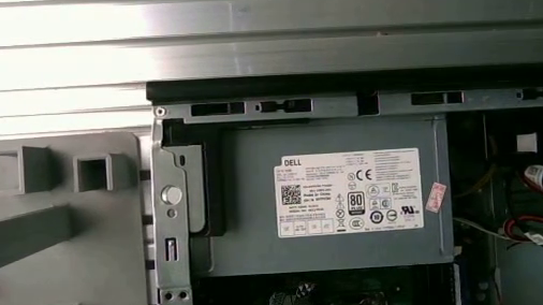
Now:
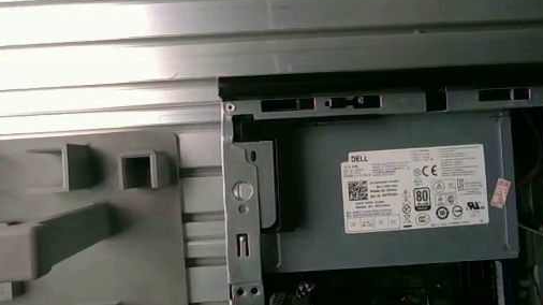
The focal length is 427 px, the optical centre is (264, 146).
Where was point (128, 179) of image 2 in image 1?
[85, 182]
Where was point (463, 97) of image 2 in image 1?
[395, 100]
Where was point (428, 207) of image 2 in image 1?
[362, 211]
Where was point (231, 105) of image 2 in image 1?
[161, 109]
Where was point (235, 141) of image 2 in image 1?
[164, 145]
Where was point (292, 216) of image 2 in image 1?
[221, 220]
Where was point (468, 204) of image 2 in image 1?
[403, 208]
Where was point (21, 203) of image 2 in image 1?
out of view
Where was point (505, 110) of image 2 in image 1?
[440, 113]
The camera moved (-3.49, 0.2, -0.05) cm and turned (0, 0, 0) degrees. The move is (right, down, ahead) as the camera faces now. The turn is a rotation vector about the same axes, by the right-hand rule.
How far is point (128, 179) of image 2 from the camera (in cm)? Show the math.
Match in image 1: (85, 182)
Lens distortion: small
With the camera's turn undone = (85, 182) rotated by (0, 0, 0) degrees = (85, 182)
Disparity in x = 85 − 128 = -43 px
Pixels from centre = 85 − 264 = -179 px
Depth = (focal length × move right − pixels from centre × move ahead) ÷ disparity = (427 × (-3.49) − (-179) × (-0.05)) ÷ (-43) = (-1490.23 − 8.95) ÷ (-43) = -1499.18 ÷ (-43) = 34.9 cm
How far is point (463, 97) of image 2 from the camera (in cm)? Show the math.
Match in image 1: (395, 100)
Lens distortion: small
With the camera's turn undone = (395, 100) rotated by (0, 0, 0) degrees = (395, 100)
Disparity in x = 395 − 463 = -68 px
Pixels from centre = 395 − 264 = 131 px
Depth = (focal length × move right − pixels from centre × move ahead) ÷ disparity = (427 × (-3.49) − 131 × (-0.05)) ÷ (-68) = (-1490.23 − (-6.55)) ÷ (-68) = -1483.68 ÷ (-68) = 21.8 cm
